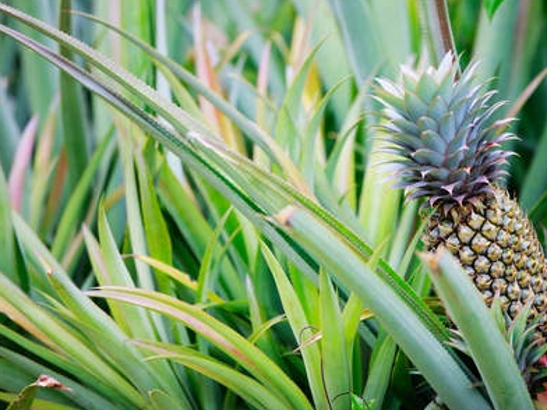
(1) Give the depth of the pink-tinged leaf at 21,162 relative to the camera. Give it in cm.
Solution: 115.9 centimeters
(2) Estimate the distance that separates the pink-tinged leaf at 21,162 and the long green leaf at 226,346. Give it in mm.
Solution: 498 millimeters
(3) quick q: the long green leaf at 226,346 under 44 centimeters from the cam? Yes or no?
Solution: no
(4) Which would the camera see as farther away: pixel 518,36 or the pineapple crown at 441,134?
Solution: pixel 518,36
